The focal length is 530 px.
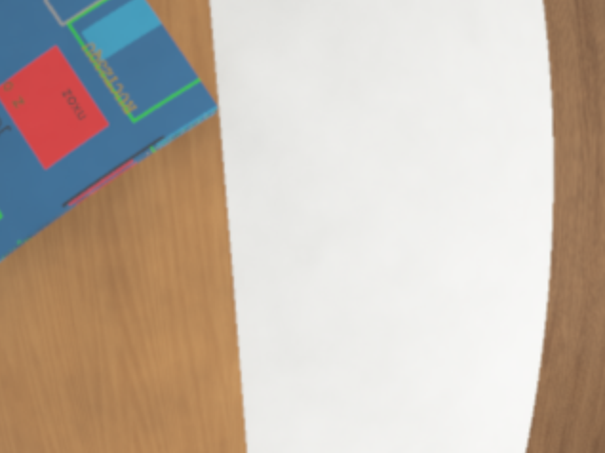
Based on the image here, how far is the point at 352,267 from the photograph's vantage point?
0.30m

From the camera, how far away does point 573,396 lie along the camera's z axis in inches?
46.84

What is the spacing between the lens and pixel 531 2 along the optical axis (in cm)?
31.9

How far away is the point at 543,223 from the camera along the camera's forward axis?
13.04 inches

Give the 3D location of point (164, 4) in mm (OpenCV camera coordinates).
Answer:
(-70, -123, 268)

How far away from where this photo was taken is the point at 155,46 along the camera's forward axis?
0.814ft

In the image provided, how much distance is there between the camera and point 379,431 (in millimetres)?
317

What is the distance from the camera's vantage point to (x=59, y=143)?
0.24 m

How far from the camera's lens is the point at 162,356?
282 mm

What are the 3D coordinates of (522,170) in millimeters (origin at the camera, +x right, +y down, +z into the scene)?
(141, -39, 325)

